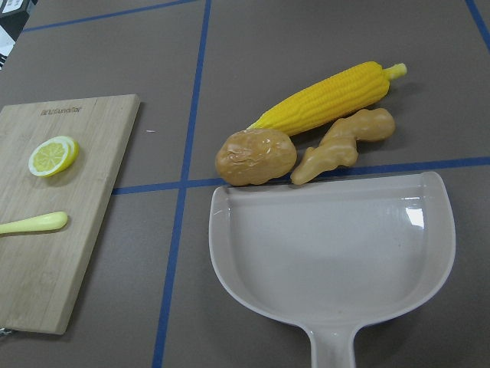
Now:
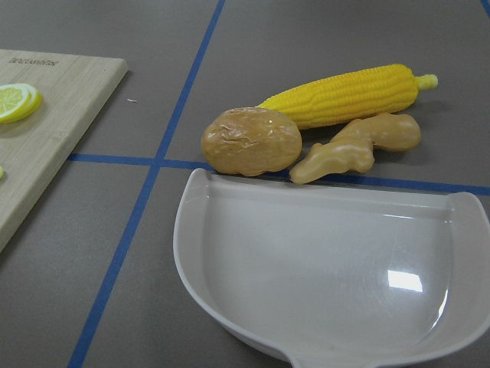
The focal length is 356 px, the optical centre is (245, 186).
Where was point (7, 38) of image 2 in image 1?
[30, 89]
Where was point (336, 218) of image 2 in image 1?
[333, 209]
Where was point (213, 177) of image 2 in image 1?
[230, 191]
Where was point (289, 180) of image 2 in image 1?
[291, 183]
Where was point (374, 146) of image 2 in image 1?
[357, 141]
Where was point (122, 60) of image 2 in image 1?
[134, 96]
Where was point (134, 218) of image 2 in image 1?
[175, 235]
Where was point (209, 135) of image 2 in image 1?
[221, 159]
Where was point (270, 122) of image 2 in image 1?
[267, 141]
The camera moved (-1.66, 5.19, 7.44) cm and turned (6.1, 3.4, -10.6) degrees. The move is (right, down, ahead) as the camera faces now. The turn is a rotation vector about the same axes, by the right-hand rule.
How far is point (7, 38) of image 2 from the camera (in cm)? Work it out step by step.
Same point in image 1: (30, 89)
Lens distortion: small
Without the rotation = (30, 89) rotated by (-6.1, -3.4, 10.6) degrees = (26, 86)
Shift in y = 86 − 38 = 48 px
Pixels from centre = 86 − 186 = -100 px
Depth = (focal length × move down − pixels from centre × move ahead) / shift = (356 × 5.19 − (-100) × 7.44) / 48 = (1847.64 − (-744)) / 48 = 2591.64 / 48 = 54.0 cm
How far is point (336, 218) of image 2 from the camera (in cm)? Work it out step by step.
Same point in image 1: (333, 209)
Lens distortion: small
Without the rotation = (333, 209) rotated by (-6.1, -3.4, 10.6) degrees = (303, 261)
Shift in y = 261 − 218 = 43 px
Pixels from centre = 261 − 186 = 75 px
Depth = (focal length × move down − pixels from centre × move ahead) / shift = (356 × 5.19 − 75 × 7.44) / 43 = (1847.64 − 558) / 43 = 1289.64 / 43 = 30.0 cm
